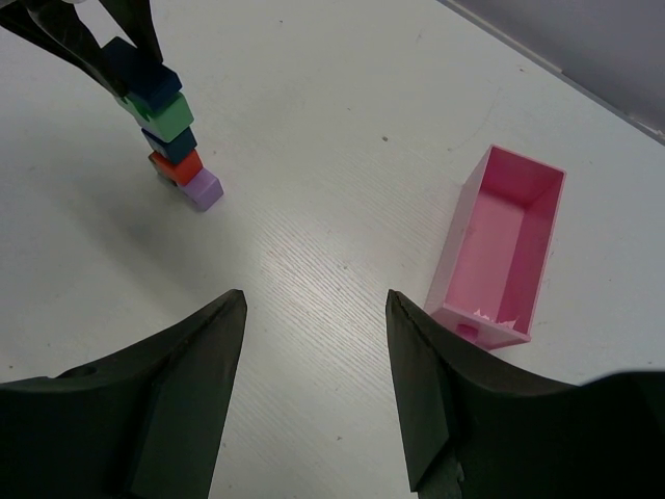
depth to the spot at x=49, y=103 = 45 cm
farther from lens, the spot at x=637, y=316 or the spot at x=620, y=117 = The spot at x=620, y=117
closer to viewer the spot at x=537, y=61 vs the spot at x=177, y=206 = The spot at x=177, y=206
the spot at x=514, y=111 camera distance = 48 cm
the spot at x=225, y=254 depth from viewpoint = 40 cm
